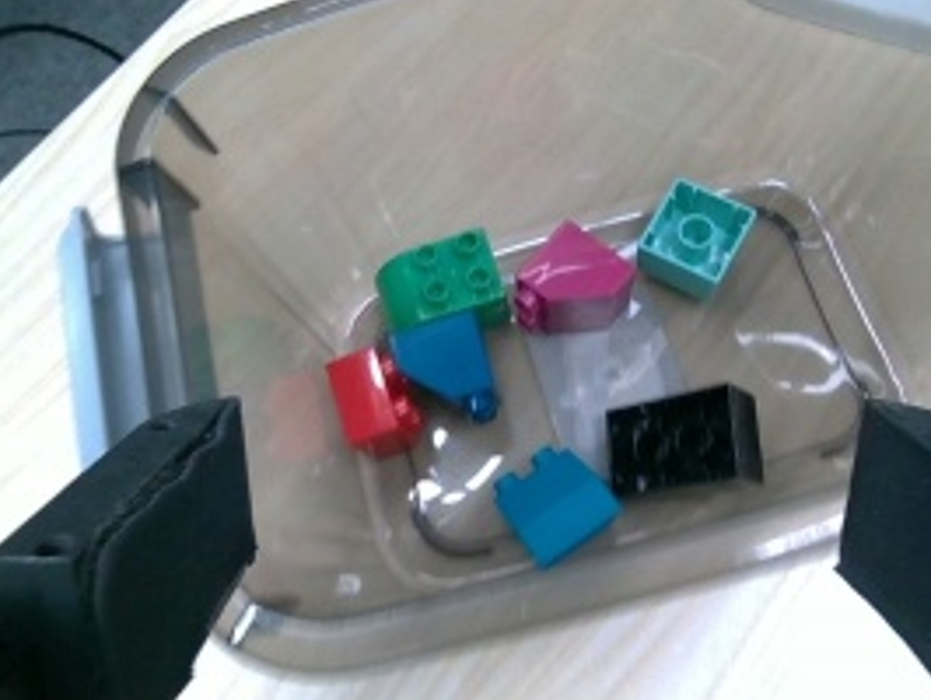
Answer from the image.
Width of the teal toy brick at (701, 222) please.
approximately 1.3 inches
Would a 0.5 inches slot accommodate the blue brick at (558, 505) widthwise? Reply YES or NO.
NO
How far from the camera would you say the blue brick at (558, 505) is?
approximately 9.7 inches
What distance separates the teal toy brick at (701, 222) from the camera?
approximately 10.9 inches
